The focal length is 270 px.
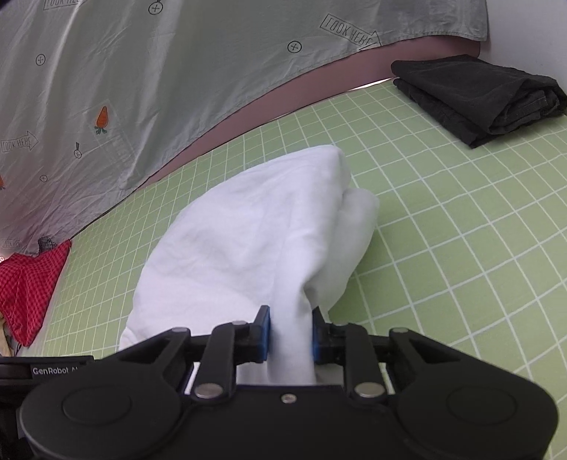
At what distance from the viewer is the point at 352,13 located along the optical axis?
0.416 metres

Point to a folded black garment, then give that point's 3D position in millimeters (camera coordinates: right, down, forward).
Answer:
[481,94], at (272, -193, 277)

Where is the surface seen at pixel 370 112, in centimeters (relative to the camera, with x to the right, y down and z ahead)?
(14.8, -20.4, 43.3)

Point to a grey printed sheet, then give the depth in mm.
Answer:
(174, 68), 450 mm

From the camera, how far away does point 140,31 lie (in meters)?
0.367

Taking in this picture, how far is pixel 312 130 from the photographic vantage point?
460mm

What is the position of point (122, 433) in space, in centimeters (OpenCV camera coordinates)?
(-3.2, 3.8, 3.5)

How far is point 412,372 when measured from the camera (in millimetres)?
60

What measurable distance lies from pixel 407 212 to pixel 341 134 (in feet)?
0.663

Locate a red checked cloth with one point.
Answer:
(23,286)

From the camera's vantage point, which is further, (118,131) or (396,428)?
(118,131)

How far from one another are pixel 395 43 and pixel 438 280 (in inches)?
20.34

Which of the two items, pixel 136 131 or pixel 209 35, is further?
pixel 136 131

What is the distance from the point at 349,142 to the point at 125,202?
55.0 cm

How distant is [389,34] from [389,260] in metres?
0.499

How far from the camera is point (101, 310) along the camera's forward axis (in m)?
0.395

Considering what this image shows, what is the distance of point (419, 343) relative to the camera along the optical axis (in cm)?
7.5

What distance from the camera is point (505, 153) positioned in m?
0.262

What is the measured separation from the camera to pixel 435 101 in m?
0.342

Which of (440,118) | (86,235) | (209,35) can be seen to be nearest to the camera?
(440,118)
